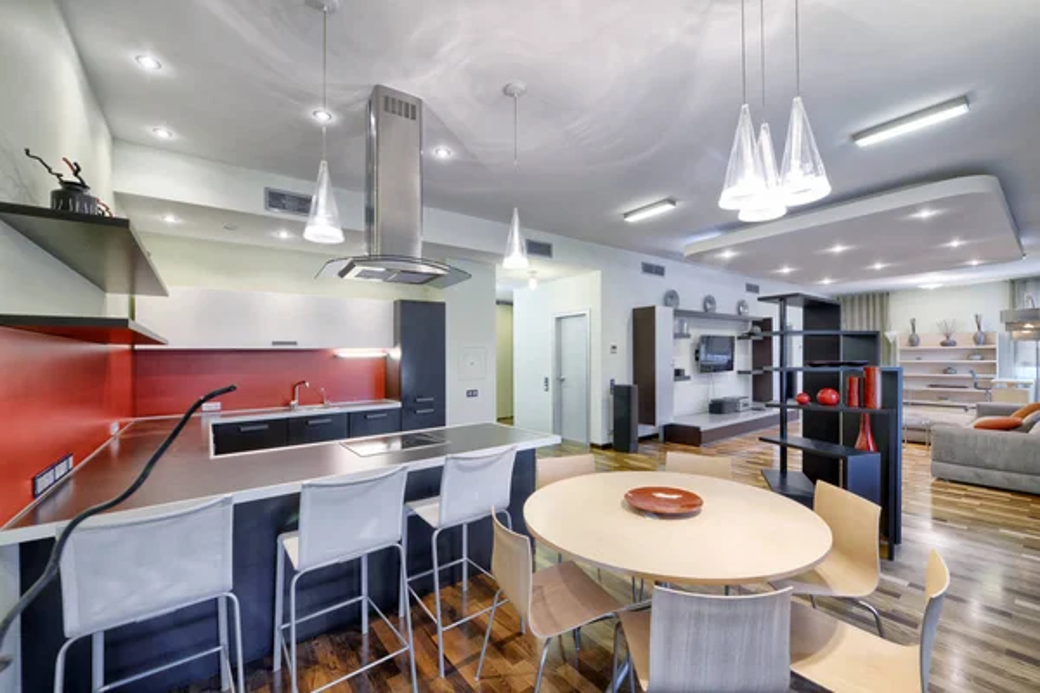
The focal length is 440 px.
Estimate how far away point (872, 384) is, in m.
3.229
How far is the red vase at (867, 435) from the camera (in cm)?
336.0
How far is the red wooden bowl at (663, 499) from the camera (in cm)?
194.0
